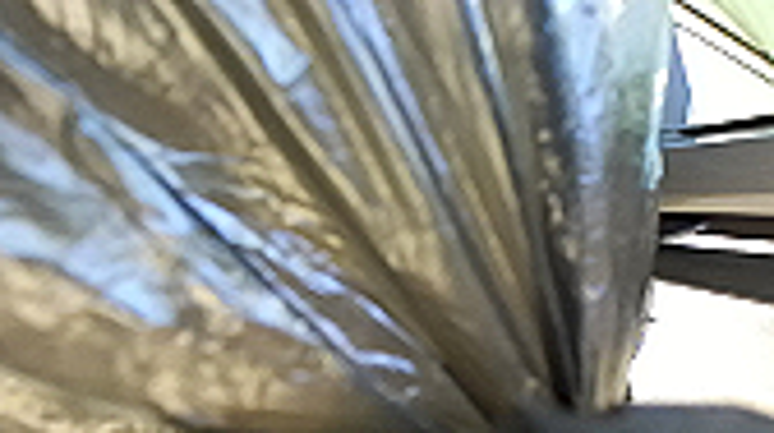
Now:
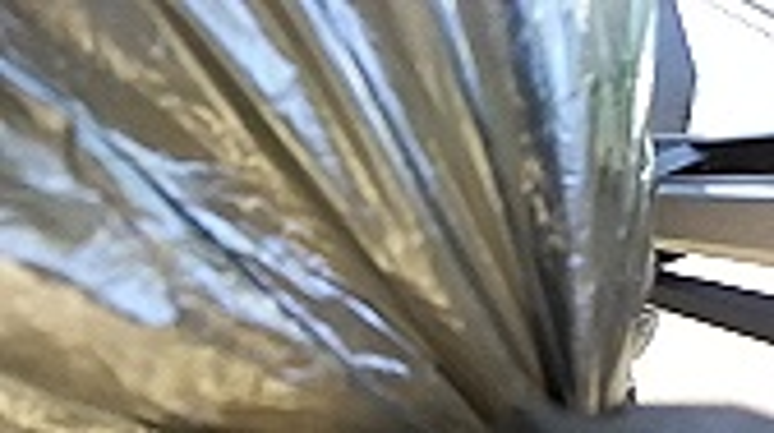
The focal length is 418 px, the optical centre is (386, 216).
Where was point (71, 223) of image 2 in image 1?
moved
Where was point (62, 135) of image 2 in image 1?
moved
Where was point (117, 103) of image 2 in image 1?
moved
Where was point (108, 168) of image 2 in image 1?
moved
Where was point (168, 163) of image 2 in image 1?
moved
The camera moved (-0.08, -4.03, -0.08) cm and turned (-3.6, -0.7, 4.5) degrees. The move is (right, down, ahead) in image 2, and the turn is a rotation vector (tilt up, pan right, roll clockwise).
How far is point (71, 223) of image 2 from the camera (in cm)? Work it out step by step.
Match in image 1: it moved, so can't triangulate
Depth by eye ≈ 7.4 cm
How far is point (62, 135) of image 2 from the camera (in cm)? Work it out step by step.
Match in image 1: it moved, so can't triangulate
Depth by eye ≈ 7.4 cm
